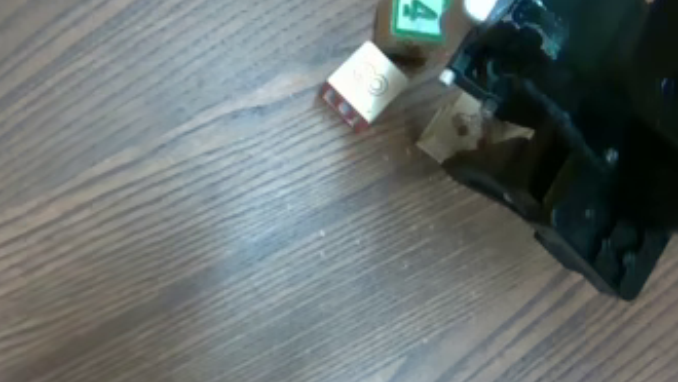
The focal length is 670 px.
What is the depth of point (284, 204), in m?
0.35
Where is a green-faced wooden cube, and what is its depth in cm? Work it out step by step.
Position in the image: (416, 7)
Endpoints: (379, 15), (446, 23)
Span in pixels = sqrt((446 - 379)^2 + (23 - 15)^2) = 67 px
Real span: about 3.4 cm
Distance from the camera = focal length * real span / span in pixels = 670 * 3.4 / 67 = 34.0 cm
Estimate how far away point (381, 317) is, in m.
0.36
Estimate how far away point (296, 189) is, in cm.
35.4
